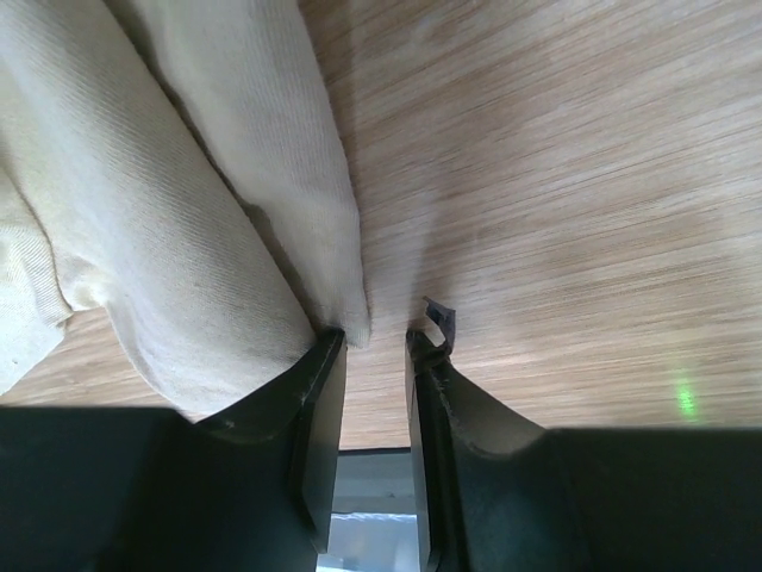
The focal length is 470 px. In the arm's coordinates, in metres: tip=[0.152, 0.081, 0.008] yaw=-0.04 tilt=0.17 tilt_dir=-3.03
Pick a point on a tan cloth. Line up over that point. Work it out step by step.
Tan cloth: at (120, 219)
Where the gripper would land: (374, 338)
Offset right in the image ≈ -0.051 m
Offset up in the image ≈ 0.059 m
Image right, in the arm's axes = (cos(yaw), sin(yaw)) = (cos(-0.04), sin(-0.04)) = (0.999, -0.040)
Image up, in the arm's axes = (-sin(yaw), cos(yaw)) = (0.040, 0.999)
Move = offset right · image right + offset up · image up = -0.051 · (0.999, -0.040) + 0.059 · (0.040, 0.999) = (-0.049, 0.061) m
New position = tip + move = (0.152, 0.081) + (-0.049, 0.061) = (0.103, 0.142) m
Distance to move = √((-0.049)² + 0.061²) = 0.078 m
Lined up already (within 0.02 m)? 0.078 ≥ 0.02, so no
